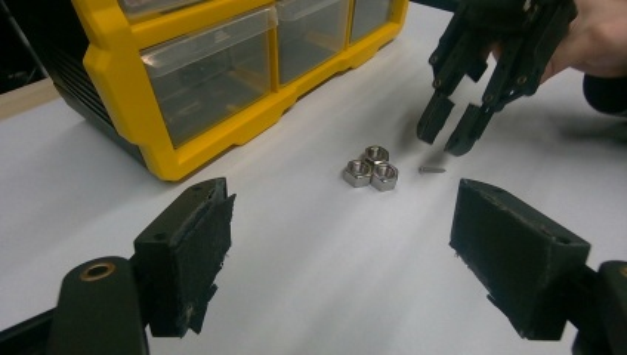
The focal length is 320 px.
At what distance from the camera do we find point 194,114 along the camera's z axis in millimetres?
249

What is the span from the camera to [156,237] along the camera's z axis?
0.067 meters

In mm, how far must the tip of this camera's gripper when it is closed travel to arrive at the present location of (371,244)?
126

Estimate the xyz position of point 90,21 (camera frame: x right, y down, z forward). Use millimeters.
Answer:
(-111, -78, 159)

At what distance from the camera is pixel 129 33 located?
0.171 meters

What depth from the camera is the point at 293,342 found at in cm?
18.3

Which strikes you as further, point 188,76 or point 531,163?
point 531,163

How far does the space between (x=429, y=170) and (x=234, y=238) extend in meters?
0.174

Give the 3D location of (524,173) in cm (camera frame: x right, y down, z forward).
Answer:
(18.8, -0.4, 28.5)

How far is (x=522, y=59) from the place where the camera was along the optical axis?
0.717 feet

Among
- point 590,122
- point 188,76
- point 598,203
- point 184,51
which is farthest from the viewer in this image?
point 590,122

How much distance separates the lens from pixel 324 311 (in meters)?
0.196

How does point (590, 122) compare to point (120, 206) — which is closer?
point (120, 206)

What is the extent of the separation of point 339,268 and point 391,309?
41mm

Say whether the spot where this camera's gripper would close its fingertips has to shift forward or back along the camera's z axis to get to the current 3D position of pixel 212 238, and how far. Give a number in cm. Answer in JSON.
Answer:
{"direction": "back", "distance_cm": 2.9}

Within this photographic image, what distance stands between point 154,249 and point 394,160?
9.81 inches

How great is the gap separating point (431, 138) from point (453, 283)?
0.402 ft

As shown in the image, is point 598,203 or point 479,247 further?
point 598,203

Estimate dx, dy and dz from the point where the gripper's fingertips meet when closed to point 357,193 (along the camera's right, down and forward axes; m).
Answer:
(0.026, 0.005, 0.148)

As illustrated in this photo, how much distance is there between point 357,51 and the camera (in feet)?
1.259

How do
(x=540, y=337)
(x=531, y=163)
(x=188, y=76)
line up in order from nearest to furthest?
(x=540, y=337)
(x=188, y=76)
(x=531, y=163)

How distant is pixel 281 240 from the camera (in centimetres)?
22.8

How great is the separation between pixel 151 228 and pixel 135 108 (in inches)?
6.04

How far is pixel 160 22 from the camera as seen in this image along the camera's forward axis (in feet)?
0.613

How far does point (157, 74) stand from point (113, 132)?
0.291ft

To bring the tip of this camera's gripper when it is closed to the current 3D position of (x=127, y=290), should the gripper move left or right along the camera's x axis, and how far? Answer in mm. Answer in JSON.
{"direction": "left", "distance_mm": 43}

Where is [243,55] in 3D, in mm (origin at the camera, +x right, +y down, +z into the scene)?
(-57, -99, 260)
